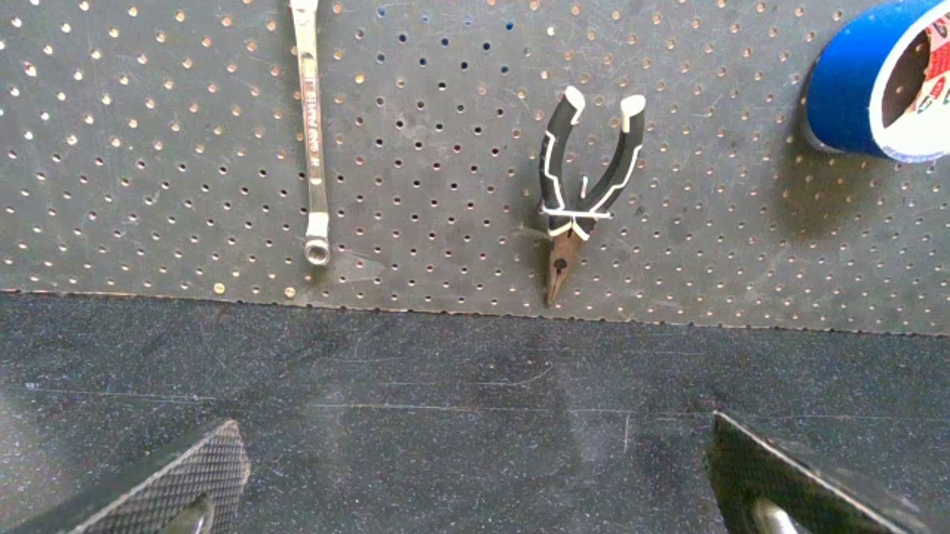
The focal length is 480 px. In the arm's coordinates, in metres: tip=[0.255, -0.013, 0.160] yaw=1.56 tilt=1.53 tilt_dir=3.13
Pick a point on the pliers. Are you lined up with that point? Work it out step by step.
Pliers: pixel (572, 214)
Spot straight below the gripper: below the picture
Gap right in the picture ≈ 0.059 m
Gap up in the picture ≈ 0.226 m
Picture right, in the arm's axes = (cos(yaw), sin(yaw)) = (cos(1.56), sin(1.56)) = (0.011, 1.000)
Picture up, in the arm's axes = (-sin(yaw), cos(yaw)) = (-1.000, 0.011)
Move = gap right × picture right + gap up × picture up = 0.059 × (0.011, 1.000) + 0.226 × (-1.000, 0.011) = (-0.225, 0.061) m
Target = tip + move = (0.255, -0.013) + (-0.225, 0.061) = (0.030, 0.048) m
Distance to move = √((-0.225)² + 0.061²) = 0.233 m
Lined up (within 0.02 m)? 0.233 ≥ 0.02, so no
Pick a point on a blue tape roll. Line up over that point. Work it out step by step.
Blue tape roll: pixel (855, 66)
Spot straight below the gripper: below the picture
Gap right in the picture ≈ 0.210 m
Gap up in the picture ≈ 0.257 m
Picture right, in the arm's axes = (cos(yaw), sin(yaw)) = (cos(1.56), sin(1.56)) = (0.011, 1.000)
Picture up, in the arm's axes = (-sin(yaw), cos(yaw)) = (-1.000, 0.011)
Move = gap right × picture right + gap up × picture up = 0.210 × (0.011, 1.000) + 0.257 × (-1.000, 0.011) = (-0.255, 0.213) m
Target = tip + move = (0.255, -0.013) + (-0.255, 0.213) = (0.000, 0.200) m
Distance to move = √((-0.255)² + 0.213²) = 0.332 m
Lined up before moving (within 0.02 m)? 0.332 ≥ 0.02, so no
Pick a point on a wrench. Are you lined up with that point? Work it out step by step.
Wrench: pixel (315, 223)
Spot straight below the gripper: below the picture
Gap right in the picture ≈ -0.112 m
Gap up in the picture ≈ 0.232 m
Picture right, in the arm's axes = (cos(yaw), sin(yaw)) = (cos(1.56), sin(1.56)) = (0.011, 1.000)
Picture up, in the arm's axes = (-sin(yaw), cos(yaw)) = (-1.000, 0.011)
Move = gap right × picture right + gap up × picture up = -0.112 × (0.011, 1.000) + 0.232 × (-1.000, 0.011) = (-0.233, -0.109) m
Target = tip + move = (0.255, -0.013) + (-0.233, -0.109) = (0.022, -0.122) m
Distance to move = √((-0.233)² + (-0.109)²) = 0.257 m
Lined up (within 0.02 m)? 0.257 ≥ 0.02, so no
